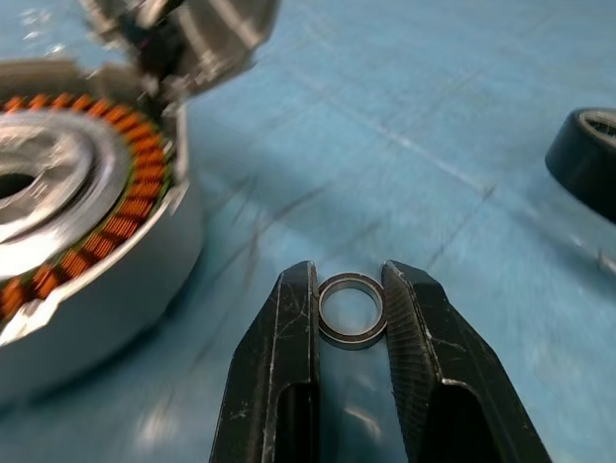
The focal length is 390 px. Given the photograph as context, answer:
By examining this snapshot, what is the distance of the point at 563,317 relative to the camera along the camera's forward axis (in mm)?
102

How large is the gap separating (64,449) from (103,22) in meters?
0.106

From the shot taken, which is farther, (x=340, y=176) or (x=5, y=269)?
(x=340, y=176)

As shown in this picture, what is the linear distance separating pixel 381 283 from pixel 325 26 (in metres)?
0.159

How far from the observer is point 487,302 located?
10.4 cm

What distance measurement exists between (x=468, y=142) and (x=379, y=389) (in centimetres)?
10.1

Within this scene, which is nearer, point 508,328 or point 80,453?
point 80,453

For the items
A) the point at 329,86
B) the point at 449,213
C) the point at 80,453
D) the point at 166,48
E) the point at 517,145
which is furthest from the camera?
the point at 329,86

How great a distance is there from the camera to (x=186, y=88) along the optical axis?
10.4 cm

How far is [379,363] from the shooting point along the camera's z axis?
0.306 ft

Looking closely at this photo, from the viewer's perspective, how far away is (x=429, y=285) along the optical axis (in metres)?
0.083

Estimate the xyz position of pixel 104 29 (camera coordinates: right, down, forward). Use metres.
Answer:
(-0.057, -0.057, 0.108)

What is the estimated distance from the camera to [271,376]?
62 mm

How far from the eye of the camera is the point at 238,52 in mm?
89

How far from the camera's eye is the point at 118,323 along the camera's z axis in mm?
84

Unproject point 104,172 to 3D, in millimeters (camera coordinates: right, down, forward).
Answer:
(-51, -15, 97)

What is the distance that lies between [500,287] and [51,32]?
0.785ft
